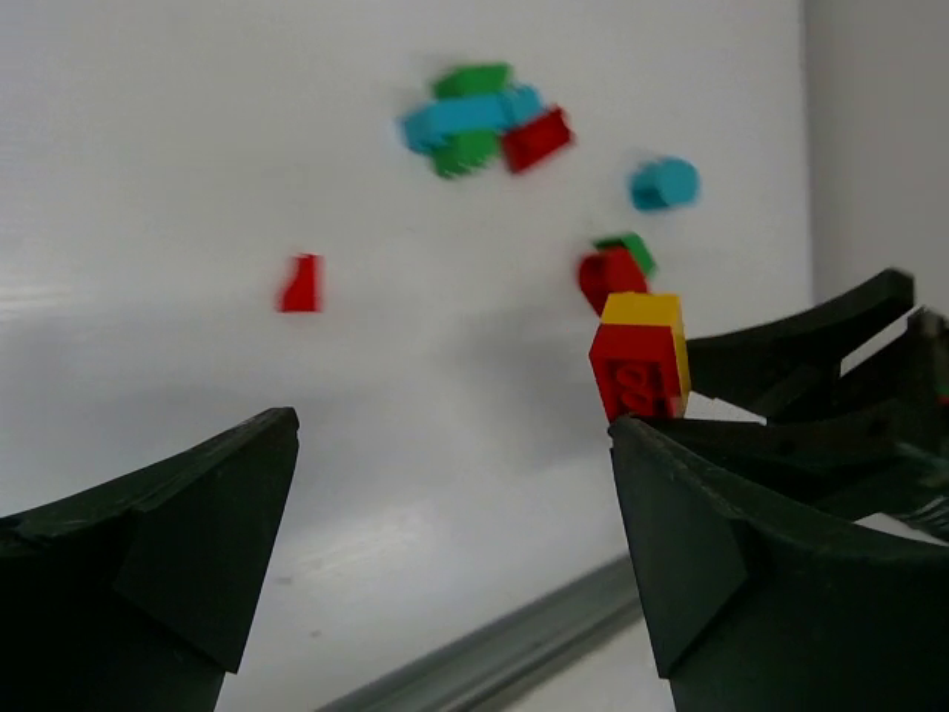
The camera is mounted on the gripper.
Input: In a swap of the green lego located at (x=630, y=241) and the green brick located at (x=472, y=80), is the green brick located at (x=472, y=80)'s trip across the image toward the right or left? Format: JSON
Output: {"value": "right"}
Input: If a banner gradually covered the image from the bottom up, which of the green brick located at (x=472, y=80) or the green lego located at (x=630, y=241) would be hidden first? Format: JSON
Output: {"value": "the green lego"}
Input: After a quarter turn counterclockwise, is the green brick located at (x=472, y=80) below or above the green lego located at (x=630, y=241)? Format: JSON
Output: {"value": "below"}
